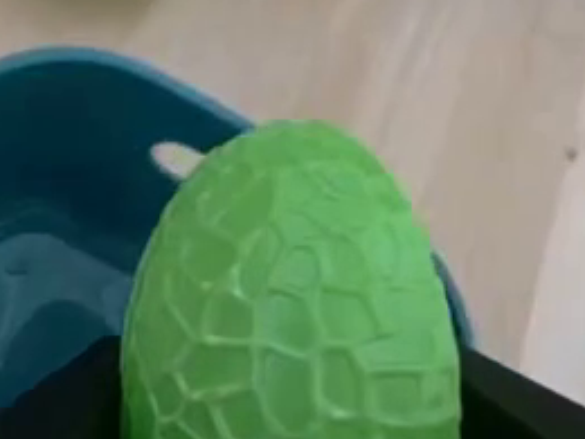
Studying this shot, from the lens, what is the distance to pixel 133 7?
0.608 ft

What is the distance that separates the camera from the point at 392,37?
0.740ft

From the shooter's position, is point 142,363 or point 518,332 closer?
point 142,363

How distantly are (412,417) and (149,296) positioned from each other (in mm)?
32

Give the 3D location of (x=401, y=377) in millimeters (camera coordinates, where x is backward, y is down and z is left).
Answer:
(-77, 16, -11)

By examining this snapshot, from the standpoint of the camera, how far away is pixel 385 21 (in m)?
0.226

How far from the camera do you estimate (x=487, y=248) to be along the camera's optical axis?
224 mm

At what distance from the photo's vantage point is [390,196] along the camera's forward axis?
0.085m

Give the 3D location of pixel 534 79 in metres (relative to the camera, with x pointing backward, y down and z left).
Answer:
(-0.251, -0.045, -0.078)

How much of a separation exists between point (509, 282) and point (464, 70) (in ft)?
0.219

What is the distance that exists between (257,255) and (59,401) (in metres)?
0.027

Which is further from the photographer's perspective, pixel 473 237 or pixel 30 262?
pixel 473 237

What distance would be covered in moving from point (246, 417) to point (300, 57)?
5.83 inches

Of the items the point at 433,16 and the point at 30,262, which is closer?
the point at 30,262

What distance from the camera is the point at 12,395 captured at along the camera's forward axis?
0.482 ft

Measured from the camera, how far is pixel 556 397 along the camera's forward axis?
8.5cm

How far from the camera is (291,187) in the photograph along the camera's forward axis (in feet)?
0.268

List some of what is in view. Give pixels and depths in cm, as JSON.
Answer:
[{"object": "tupperware", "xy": [5, 271], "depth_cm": 15.1}, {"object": "pale yellow-green fruit", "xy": [291, 361], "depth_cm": 7.5}]
